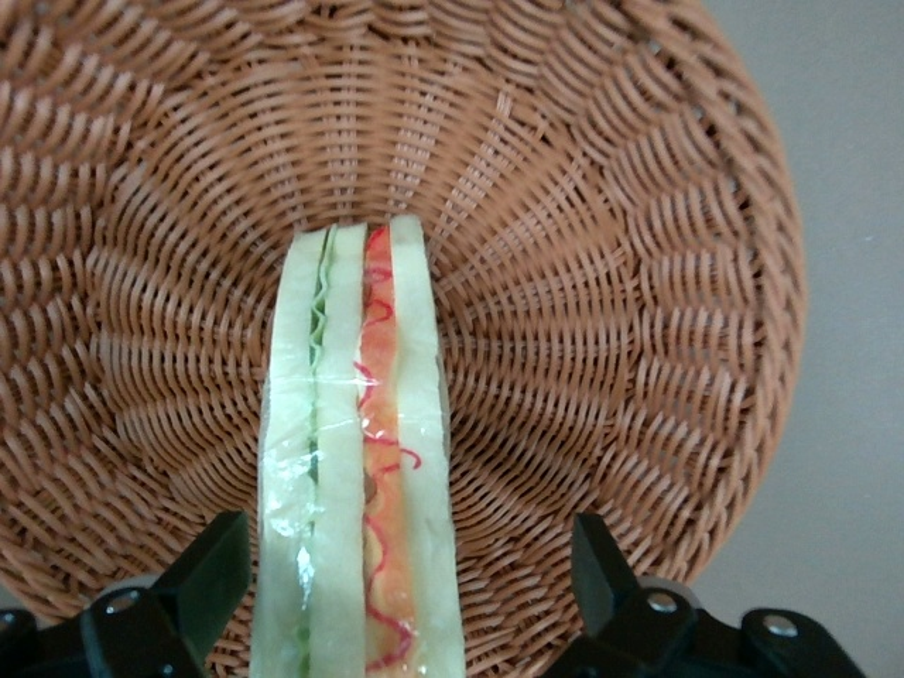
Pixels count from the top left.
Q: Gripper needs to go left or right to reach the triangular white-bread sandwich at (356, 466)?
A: Confirmed: left.
